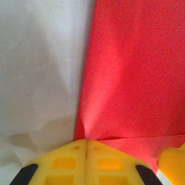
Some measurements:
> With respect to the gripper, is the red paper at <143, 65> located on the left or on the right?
right
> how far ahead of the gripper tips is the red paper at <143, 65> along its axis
about 24 mm
